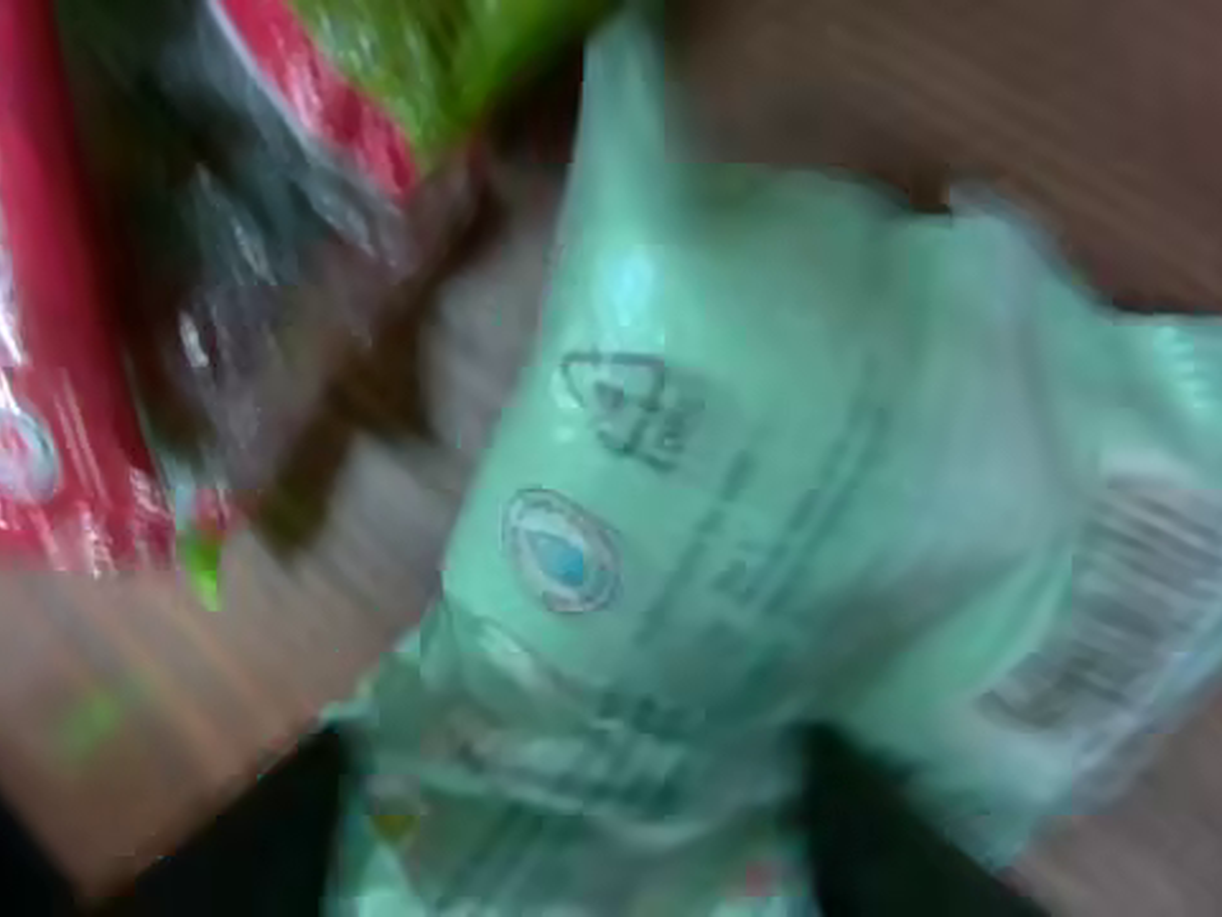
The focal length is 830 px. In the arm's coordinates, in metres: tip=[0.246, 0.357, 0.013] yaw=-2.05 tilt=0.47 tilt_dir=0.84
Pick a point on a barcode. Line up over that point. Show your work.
Barcode: pixel (1113, 620)
Where the gripper would land: (573, 758)
Offset right in the picture ~ 0.050 m
Offset up in the picture ~ 0.024 m
Picture right, in the arm's axes = (cos(yaw), sin(yaw)) = (cos(-2.05), sin(-2.05)) = (-0.461, -0.887)
Picture up, in the arm's axes = (-sin(yaw), cos(yaw)) = (0.887, -0.461)
Move = offset right * picture right + offset up * picture up = 0.050 * (-0.461, -0.887) + 0.024 * (0.887, -0.461) = (-0.002, -0.055) m
Goal = tip + move = (0.246, 0.357) + (-0.002, -0.055) = (0.244, 0.302) m
Distance to move = sqrt((-0.002)**2 + (-0.055)**2) = 0.055 m
Lined up before moving (within 0.02 m)? 0.055 >= 0.02, so no
